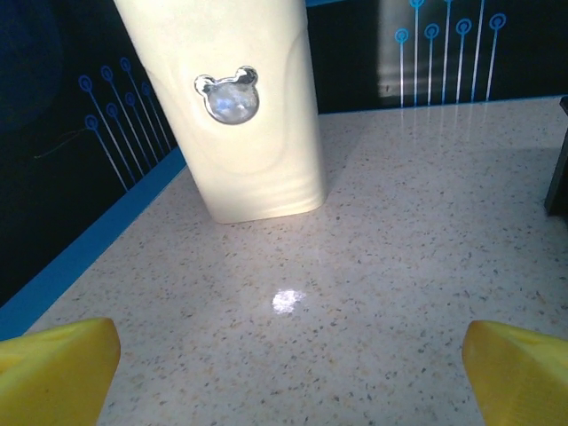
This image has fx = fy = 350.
What's the z-distance of pixel <487, 314> from the camera? Measure in centimetres.
20.4 cm
Where in the image do you see a tall beige box, and how far from the camera (in centimetres)?
<235, 106>, 26.4 cm
Distance from pixel <18, 227> to pixel <351, 352>? Measure in centimetres.
33.5 cm
